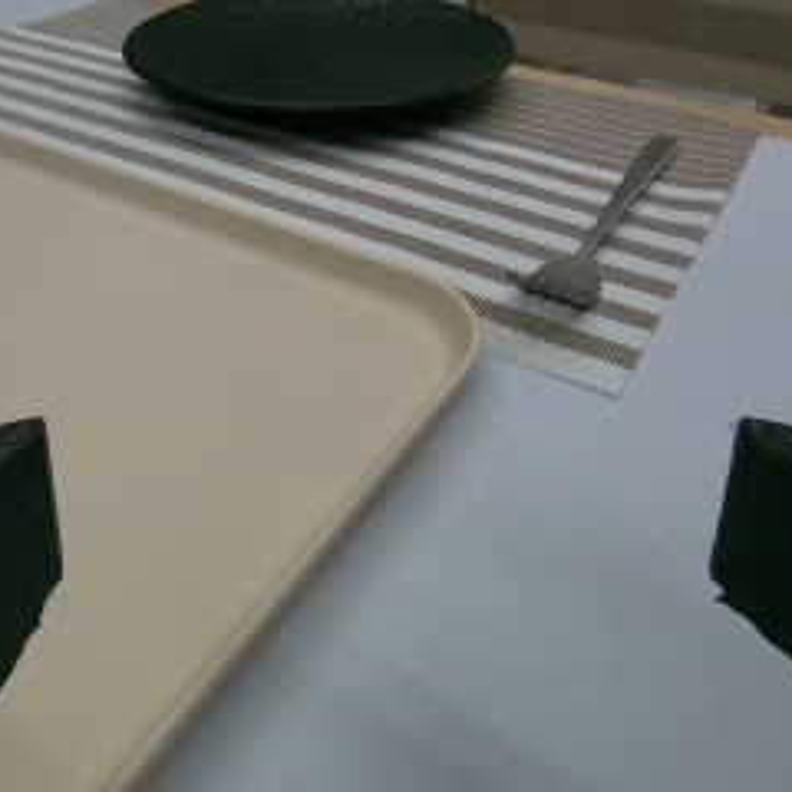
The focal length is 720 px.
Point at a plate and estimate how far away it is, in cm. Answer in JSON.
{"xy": [265, 57], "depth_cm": 40.0}
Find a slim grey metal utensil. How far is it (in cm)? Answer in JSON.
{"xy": [565, 282], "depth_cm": 24.6}
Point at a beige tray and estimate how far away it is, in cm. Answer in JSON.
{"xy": [235, 361], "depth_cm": 21.5}
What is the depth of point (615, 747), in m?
0.135
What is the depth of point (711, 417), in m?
0.202
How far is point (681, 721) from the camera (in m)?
0.139
